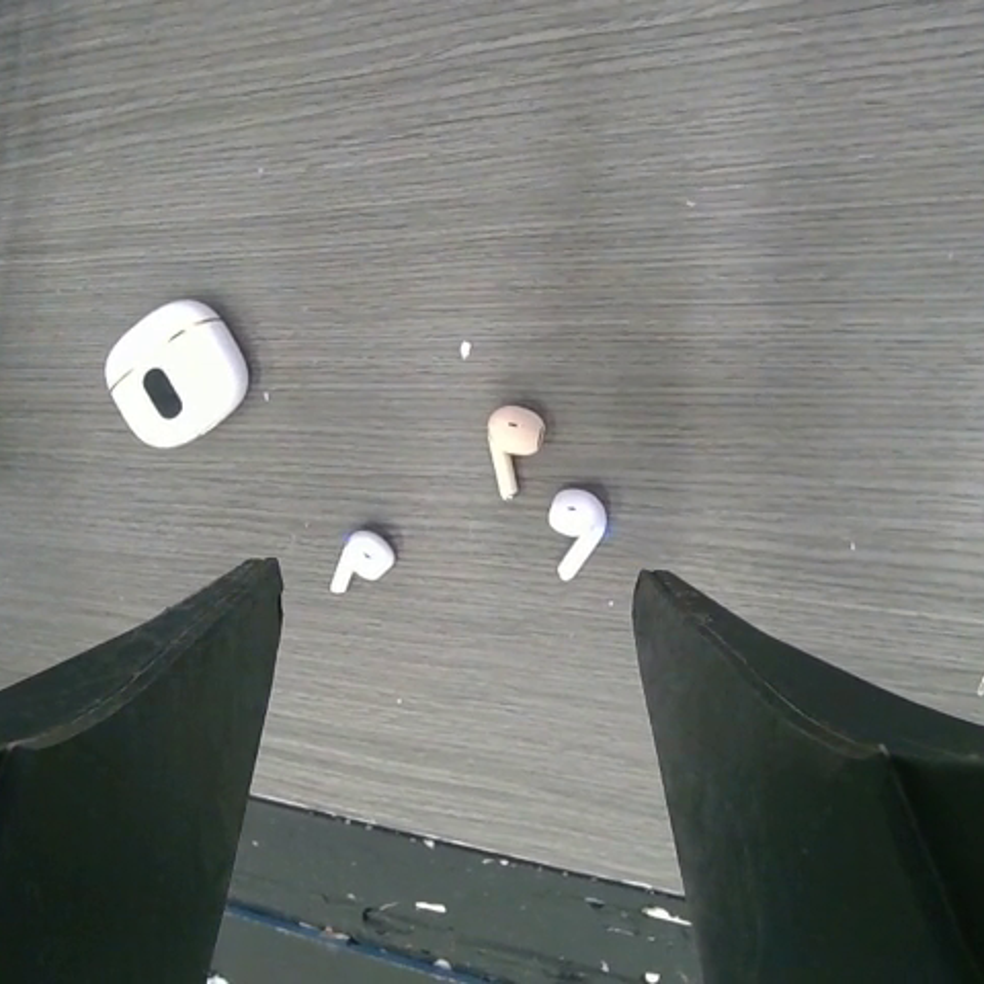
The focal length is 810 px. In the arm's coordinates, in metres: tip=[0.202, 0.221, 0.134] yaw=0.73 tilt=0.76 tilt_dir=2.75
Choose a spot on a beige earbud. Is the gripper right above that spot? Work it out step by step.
Beige earbud: pixel (517, 429)
Spot straight below the gripper: (602, 477)
Error right in the image ≈ -0.025 m
Error up in the image ≈ 0.016 m
Image right, in the arm's axes = (cos(yaw), sin(yaw)) = (cos(0.73), sin(0.73)) = (0.745, 0.667)
Image up, in the arm's axes = (-sin(yaw), cos(yaw)) = (-0.667, 0.745)
Move = error right × image right + error up × image up = -0.025 × (0.745, 0.667) + 0.016 × (-0.667, 0.745) = (-0.029, -0.005) m
Target = tip + move = (0.202, 0.221) + (-0.029, -0.005) = (0.173, 0.216) m
Distance to move = √((-0.029)² + (-0.005)²) = 0.029 m
Lined up (within 0.02 m)? 0.029 ≥ 0.02, so no
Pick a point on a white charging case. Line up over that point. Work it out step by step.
White charging case: pixel (175, 370)
Spot straight below the gripper: (602, 477)
Error right in the image ≈ -0.144 m
Error up in the image ≈ 0.032 m
Image right, in the arm's axes = (cos(yaw), sin(yaw)) = (cos(0.73), sin(0.73)) = (0.745, 0.667)
Image up, in the arm's axes = (-sin(yaw), cos(yaw)) = (-0.667, 0.745)
Move = error right × image right + error up × image up = -0.144 × (0.745, 0.667) + 0.032 × (-0.667, 0.745) = (-0.129, -0.072) m
Target = tip + move = (0.202, 0.221) + (-0.129, -0.072) = (0.073, 0.149) m
Distance to move = √((-0.129)² + (-0.072)²) = 0.148 m
Already lined up (within 0.02 m)? 0.148 ≥ 0.02, so no
